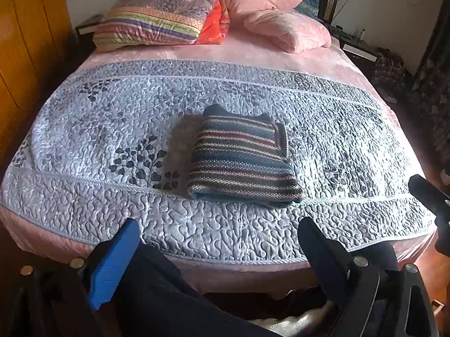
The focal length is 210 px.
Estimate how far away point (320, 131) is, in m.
0.670
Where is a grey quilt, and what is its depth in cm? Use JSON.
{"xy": [103, 156], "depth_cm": 54.5}
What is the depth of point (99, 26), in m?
0.851
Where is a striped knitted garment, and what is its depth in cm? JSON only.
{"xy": [239, 162], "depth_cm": 48.1}
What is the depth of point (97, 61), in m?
0.899
